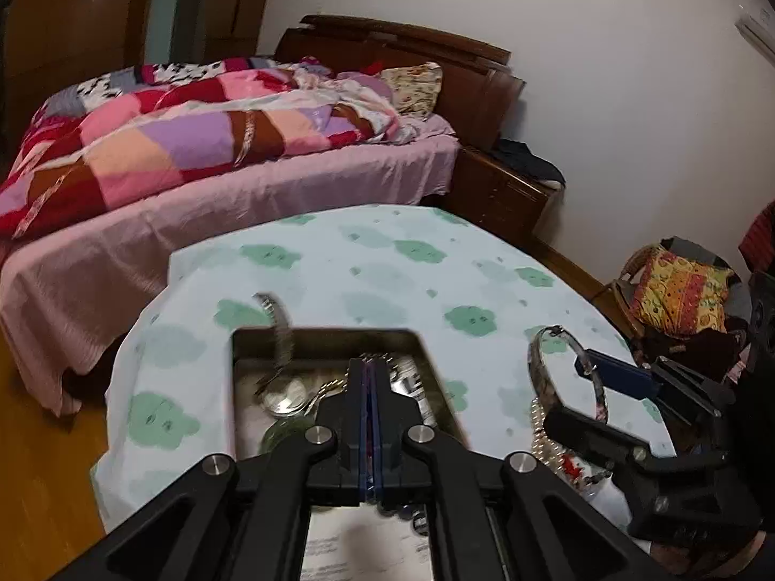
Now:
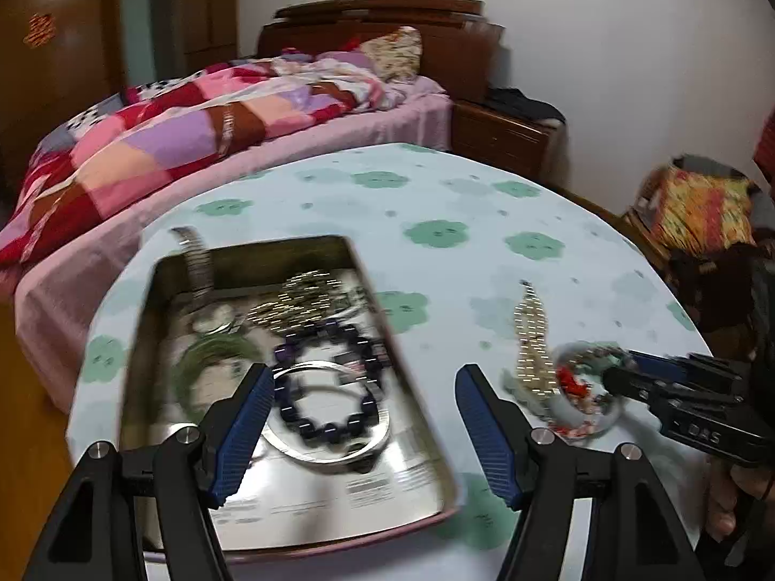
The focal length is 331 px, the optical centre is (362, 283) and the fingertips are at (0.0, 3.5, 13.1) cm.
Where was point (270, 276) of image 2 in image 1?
[335, 351]
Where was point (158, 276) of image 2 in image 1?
[231, 346]
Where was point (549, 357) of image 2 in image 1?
[557, 445]
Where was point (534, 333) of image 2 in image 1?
[545, 423]
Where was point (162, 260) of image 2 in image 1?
[236, 330]
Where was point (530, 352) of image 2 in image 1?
[542, 440]
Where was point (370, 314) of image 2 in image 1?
[427, 402]
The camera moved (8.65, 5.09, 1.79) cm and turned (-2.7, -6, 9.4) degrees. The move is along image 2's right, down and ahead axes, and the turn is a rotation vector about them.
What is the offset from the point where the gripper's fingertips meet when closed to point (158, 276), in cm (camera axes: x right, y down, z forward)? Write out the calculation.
In image 1: (231, 346)
Lens distortion: too large to triangulate
Depth by eye: about 20.3 cm
Right of the camera: about -14.5 cm
Down from the camera: about -0.5 cm
Offset = (right, down, depth) - fingertips = (-14.5, -0.5, 20.3) - (0.0, 3.5, 13.1) = (-14.5, -4.0, 7.2) cm
Between the fingers? no
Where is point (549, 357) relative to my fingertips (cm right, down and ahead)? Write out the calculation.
In image 1: (557, 445)
Lens distortion: too large to triangulate
Depth by eye: about 19.0 cm
Right of the camera: about 12.4 cm
Down from the camera: about 4.9 cm
Offset = (right, down, depth) - fingertips = (12.4, 4.9, 19.0) - (0.0, 3.5, 13.1) = (12.4, 1.4, 5.9) cm
Between the fingers? no
